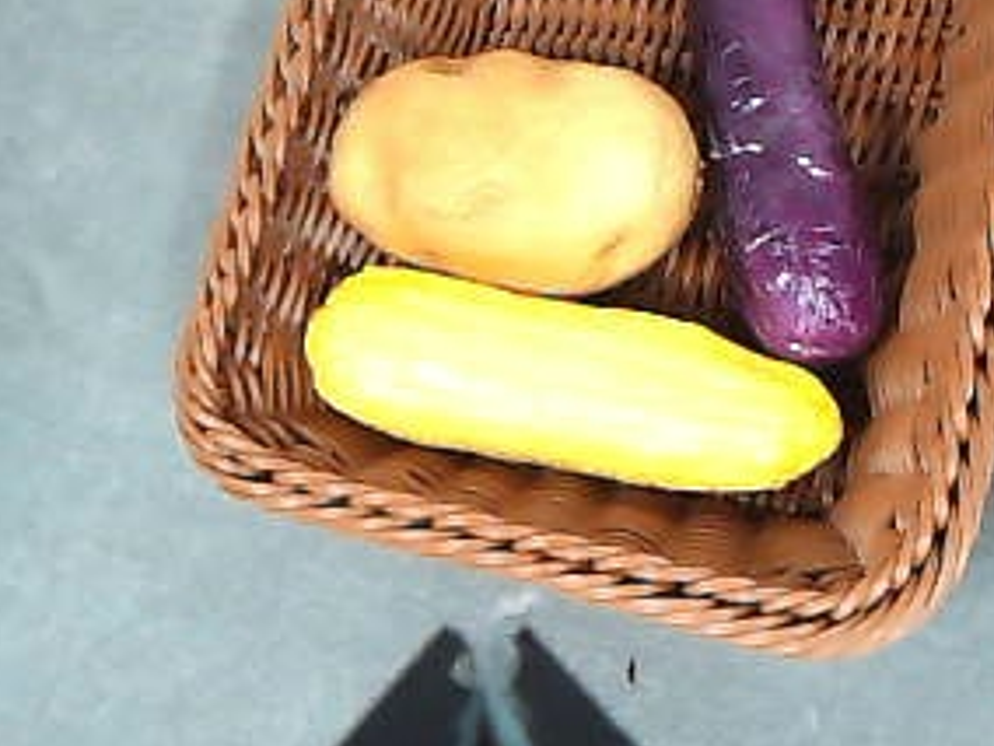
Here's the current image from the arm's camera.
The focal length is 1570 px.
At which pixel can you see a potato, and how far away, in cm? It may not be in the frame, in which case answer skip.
(519, 169), 36.7cm
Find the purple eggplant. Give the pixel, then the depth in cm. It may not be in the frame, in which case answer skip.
(778, 110), 37.3cm
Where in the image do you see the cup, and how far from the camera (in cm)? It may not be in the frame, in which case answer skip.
skip
